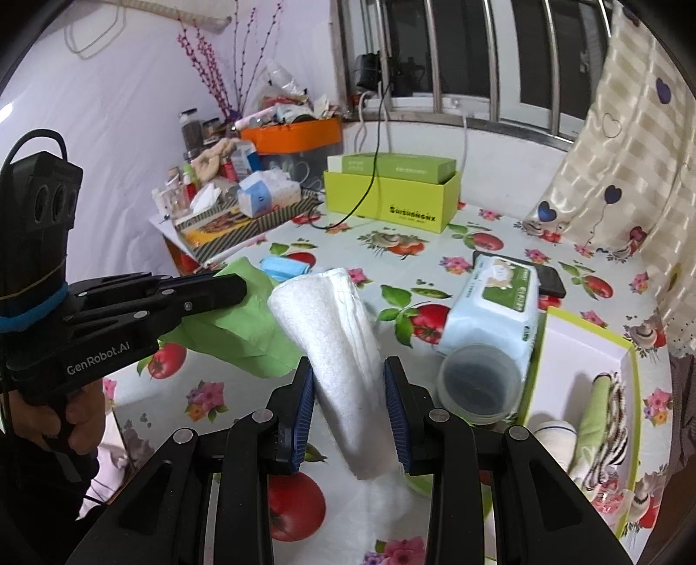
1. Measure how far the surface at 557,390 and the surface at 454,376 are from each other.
5.8 inches
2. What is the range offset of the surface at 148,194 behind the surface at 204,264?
13.2 inches
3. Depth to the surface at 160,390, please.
10.0 inches
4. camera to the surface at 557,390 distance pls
8.2 inches
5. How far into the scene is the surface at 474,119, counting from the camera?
17.7 inches
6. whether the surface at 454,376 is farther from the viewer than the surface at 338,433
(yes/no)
yes
